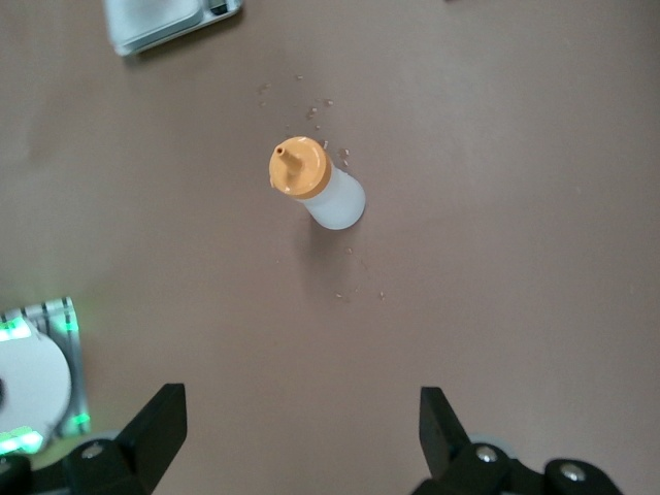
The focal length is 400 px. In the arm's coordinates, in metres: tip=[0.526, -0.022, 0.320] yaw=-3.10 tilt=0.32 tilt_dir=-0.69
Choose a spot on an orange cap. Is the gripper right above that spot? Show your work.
Orange cap: pixel (301, 167)
Spot straight below the gripper: (387, 323)
Offset right in the picture ≈ -0.053 m
Offset up in the picture ≈ 0.147 m
Picture right, in the arm's axes = (cos(yaw), sin(yaw)) = (cos(-3.10), sin(-3.10)) = (-0.999, -0.042)
Picture up, in the arm's axes = (-sin(yaw), cos(yaw)) = (0.042, -0.999)
Move = offset right × picture right + offset up × picture up = -0.053 × (-0.999, -0.042) + 0.147 × (0.042, -0.999) = (0.059, -0.145) m
Goal = tip + move = (0.526, -0.022) + (0.059, -0.145) = (0.585, -0.167) m
Distance to move = √(0.059² + (-0.145)²) = 0.157 m
Lined up (within 0.02 m)? 0.157 ≥ 0.02, so no
